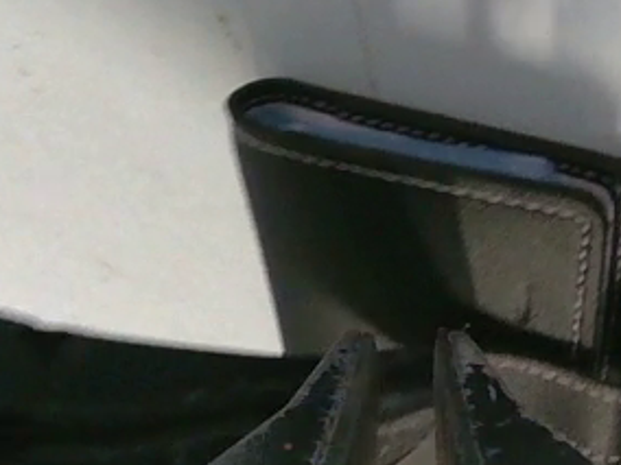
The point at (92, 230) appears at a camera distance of 259 millimetres.
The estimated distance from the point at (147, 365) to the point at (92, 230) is 122 millimetres.
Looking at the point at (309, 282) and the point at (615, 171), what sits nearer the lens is the point at (615, 171).
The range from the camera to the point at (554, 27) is 141 millimetres.
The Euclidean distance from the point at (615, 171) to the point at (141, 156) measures 116 millimetres.
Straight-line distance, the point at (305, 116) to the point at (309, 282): 39 millimetres.
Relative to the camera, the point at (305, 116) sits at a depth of 173 millimetres.
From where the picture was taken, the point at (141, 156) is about 223 millimetres away.
